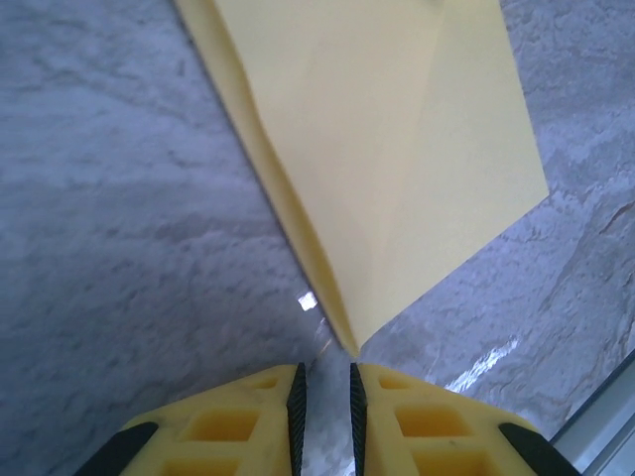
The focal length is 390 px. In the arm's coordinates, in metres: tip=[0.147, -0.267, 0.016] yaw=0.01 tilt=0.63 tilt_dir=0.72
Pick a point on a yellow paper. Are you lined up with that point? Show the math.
Yellow paper: at (378, 111)
Going straight down, the gripper lands at: (315, 375)
Offset right in the image: about 0.018 m
Offset up in the image: about 0.068 m
Image right, in the arm's axes = (cos(yaw), sin(yaw)) = (cos(0.01), sin(0.01)) = (1.000, 0.010)
Image up, in the arm's axes = (-sin(yaw), cos(yaw)) = (-0.010, 1.000)
Move = offset right * image right + offset up * image up = 0.018 * (1.000, 0.010) + 0.068 * (-0.010, 1.000) = (0.017, 0.068) m
Target = tip + move = (0.147, -0.267) + (0.017, 0.068) = (0.164, -0.199) m
Distance to move = sqrt(0.017^2 + 0.068^2) = 0.070 m
Lined up (within 0.02 m)? 0.070 >= 0.02, so no
